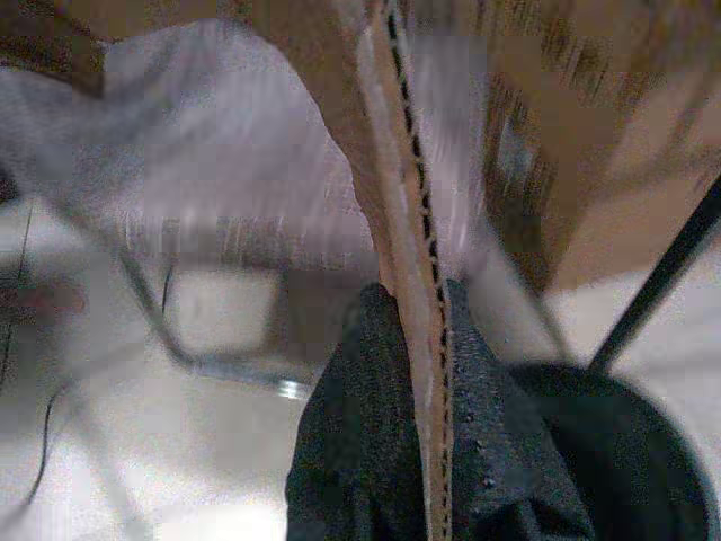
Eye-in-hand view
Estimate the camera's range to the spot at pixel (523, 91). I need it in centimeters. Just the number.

71.4

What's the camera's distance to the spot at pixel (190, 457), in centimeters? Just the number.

72.2

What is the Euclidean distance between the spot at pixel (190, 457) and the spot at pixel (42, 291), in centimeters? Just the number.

46.4

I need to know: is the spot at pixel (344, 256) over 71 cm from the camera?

Nope

